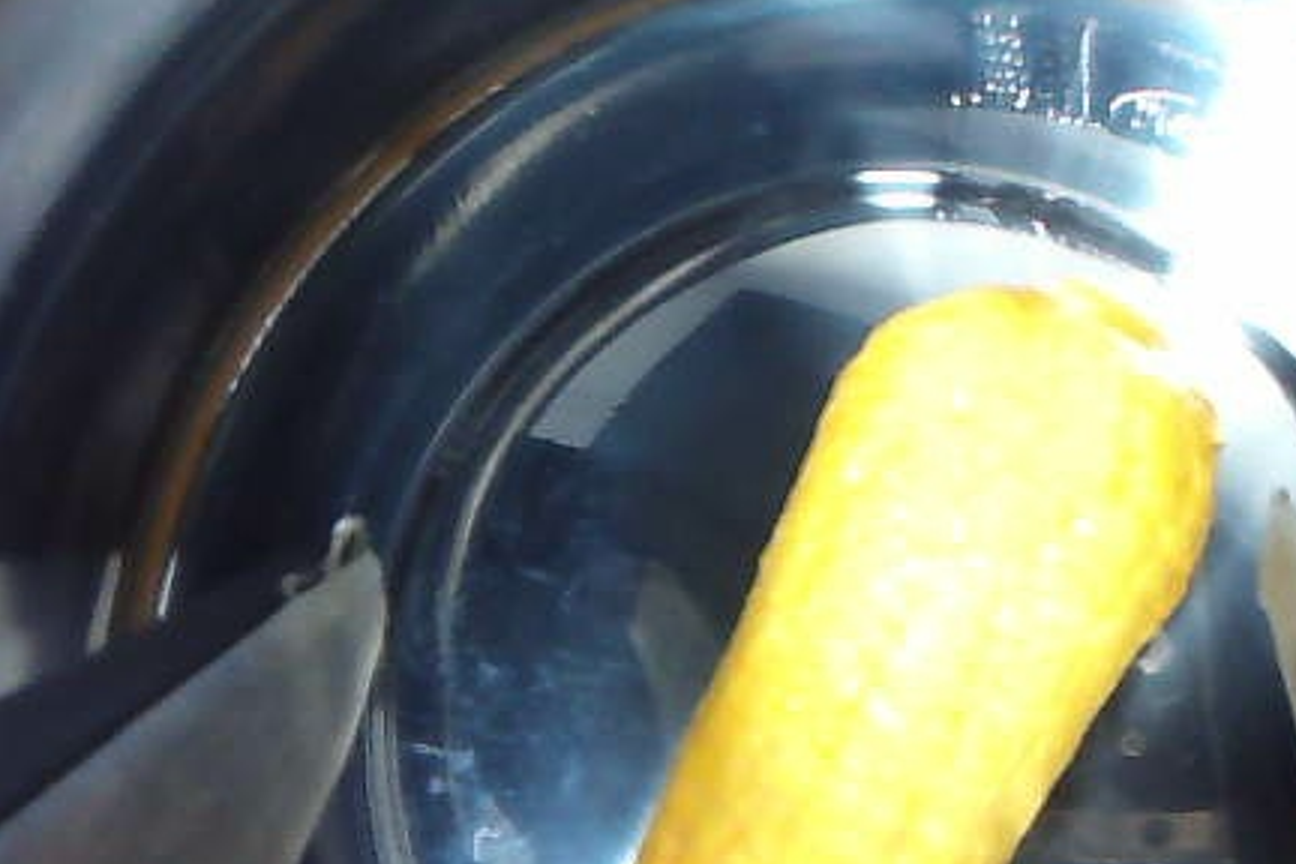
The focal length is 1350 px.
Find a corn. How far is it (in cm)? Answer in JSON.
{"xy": [985, 541], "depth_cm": 12.1}
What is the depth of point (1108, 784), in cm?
16.3
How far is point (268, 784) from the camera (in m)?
0.107
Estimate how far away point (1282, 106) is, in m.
0.155
